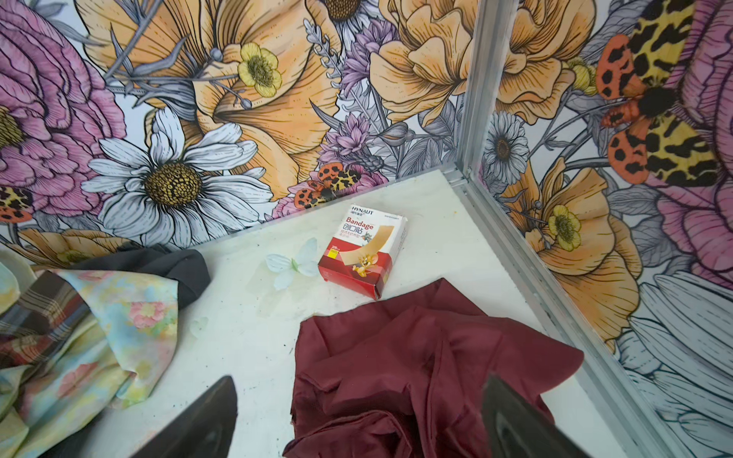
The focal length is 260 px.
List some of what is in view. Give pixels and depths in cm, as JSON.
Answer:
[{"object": "corner post", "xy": [472, 99], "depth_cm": 45.5}]

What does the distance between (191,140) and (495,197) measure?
57.1 cm

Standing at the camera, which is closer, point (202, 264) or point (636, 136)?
point (636, 136)

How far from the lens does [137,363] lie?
0.361m

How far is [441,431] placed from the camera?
0.255m

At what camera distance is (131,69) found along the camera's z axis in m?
0.337

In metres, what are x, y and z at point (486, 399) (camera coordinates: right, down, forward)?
(0.045, 0.052, 0.091)

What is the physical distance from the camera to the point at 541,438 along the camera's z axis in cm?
6.5

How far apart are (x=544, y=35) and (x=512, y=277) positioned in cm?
30.6

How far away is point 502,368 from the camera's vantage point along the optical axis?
24.9 cm

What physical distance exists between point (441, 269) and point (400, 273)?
67mm

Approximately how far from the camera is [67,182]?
420 mm

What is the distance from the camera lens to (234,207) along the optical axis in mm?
531

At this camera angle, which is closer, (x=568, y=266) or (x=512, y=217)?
(x=568, y=266)

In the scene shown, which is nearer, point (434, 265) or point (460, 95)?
point (434, 265)

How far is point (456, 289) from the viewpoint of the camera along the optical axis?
38.1cm

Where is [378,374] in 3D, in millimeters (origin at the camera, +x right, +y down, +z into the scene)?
(18, 119, 244)

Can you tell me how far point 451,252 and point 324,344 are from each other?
24.6cm
